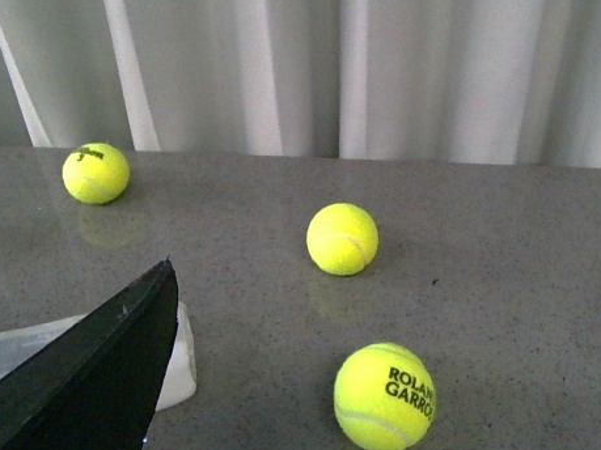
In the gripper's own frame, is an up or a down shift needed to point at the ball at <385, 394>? Down.
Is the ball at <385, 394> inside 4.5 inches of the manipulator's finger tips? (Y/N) N.
